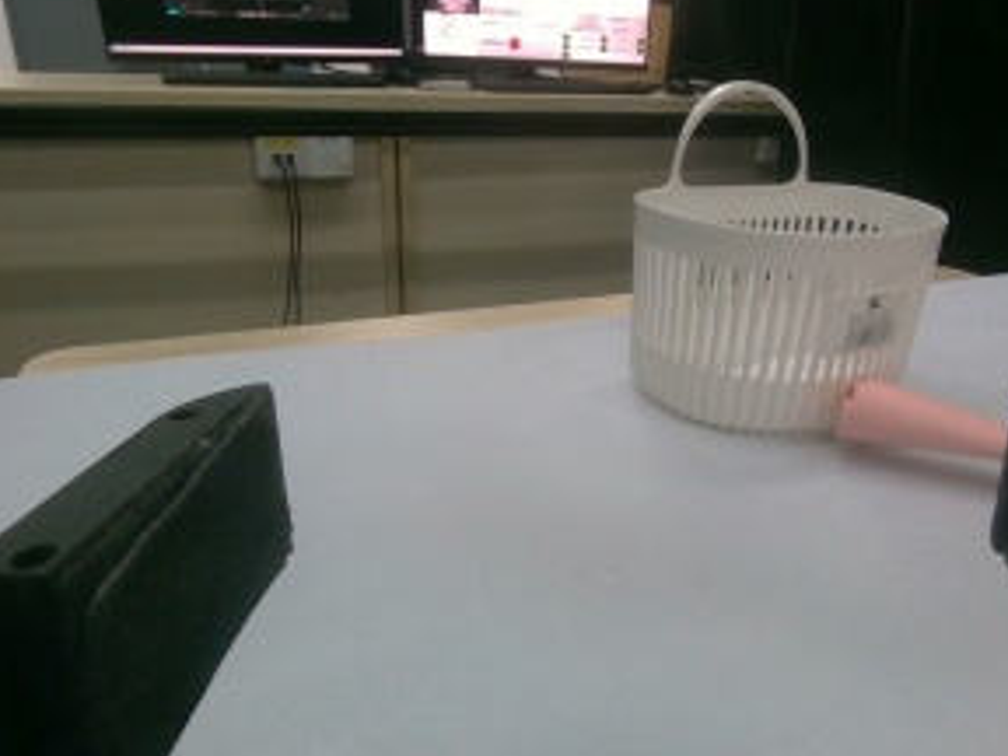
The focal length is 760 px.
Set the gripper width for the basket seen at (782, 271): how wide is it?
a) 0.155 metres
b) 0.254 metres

a) 0.155 metres

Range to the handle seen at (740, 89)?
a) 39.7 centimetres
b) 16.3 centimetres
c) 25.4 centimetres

a) 39.7 centimetres

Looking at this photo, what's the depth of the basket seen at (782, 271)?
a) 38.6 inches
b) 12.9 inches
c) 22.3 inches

b) 12.9 inches

